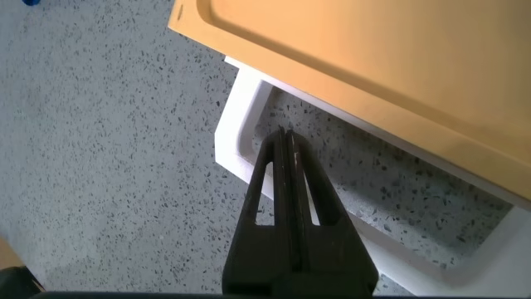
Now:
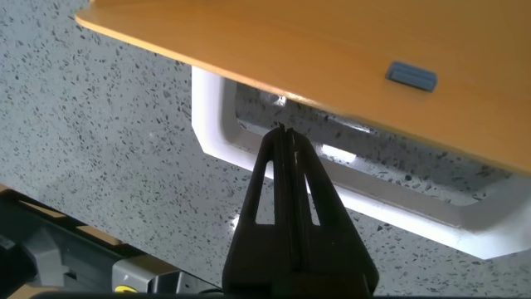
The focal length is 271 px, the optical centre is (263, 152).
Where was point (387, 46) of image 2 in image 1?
hidden
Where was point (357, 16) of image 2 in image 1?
hidden
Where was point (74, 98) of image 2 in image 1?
[108, 236]
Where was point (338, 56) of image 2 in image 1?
hidden
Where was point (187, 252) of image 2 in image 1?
out of view
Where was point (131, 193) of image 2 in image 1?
out of view
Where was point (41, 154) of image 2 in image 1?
[69, 261]
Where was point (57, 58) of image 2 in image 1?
[109, 211]
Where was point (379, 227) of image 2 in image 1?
out of view
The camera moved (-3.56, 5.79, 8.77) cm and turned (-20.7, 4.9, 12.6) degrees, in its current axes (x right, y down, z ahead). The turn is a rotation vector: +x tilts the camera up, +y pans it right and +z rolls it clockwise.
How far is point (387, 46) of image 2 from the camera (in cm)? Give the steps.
Match in image 1: hidden, so can't triangulate
Depth by eye: about 11.4 cm
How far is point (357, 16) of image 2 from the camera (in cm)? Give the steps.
Match in image 1: hidden, so can't triangulate
Depth by eye: about 11.4 cm
